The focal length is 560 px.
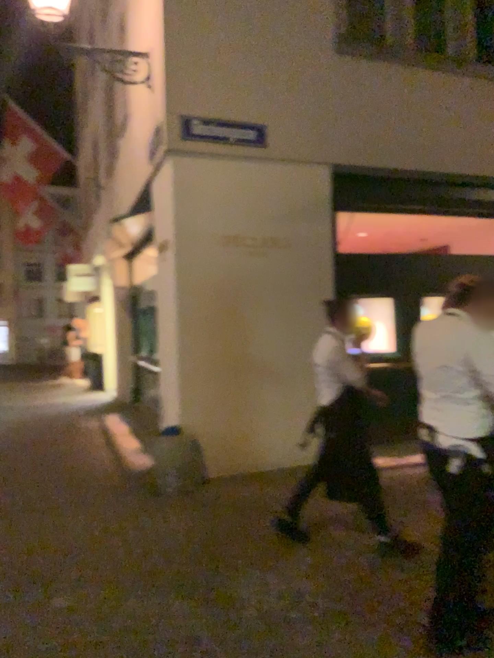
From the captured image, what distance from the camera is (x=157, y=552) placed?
142 inches

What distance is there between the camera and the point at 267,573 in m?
3.31

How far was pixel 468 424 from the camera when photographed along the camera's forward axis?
2447mm

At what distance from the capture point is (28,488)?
15.5ft

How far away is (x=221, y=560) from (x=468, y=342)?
2.09 meters

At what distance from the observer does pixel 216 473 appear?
16.1ft

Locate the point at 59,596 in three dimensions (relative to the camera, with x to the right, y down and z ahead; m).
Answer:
(-1.03, 1.52, 3.07)

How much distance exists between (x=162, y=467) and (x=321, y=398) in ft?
5.96

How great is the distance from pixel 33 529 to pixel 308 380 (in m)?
2.23

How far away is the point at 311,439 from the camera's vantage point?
147 inches

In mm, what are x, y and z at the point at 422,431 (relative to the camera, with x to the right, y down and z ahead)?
(803, 502, 2543)

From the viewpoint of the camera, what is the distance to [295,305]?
3.80 metres

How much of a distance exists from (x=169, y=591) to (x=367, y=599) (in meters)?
1.09

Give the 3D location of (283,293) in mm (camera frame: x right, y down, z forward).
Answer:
(260, -202, 3898)

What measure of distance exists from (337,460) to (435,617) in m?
1.18

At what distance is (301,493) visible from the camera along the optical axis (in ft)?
12.8

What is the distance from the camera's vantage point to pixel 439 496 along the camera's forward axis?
8.32 feet

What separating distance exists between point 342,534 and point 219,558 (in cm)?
91
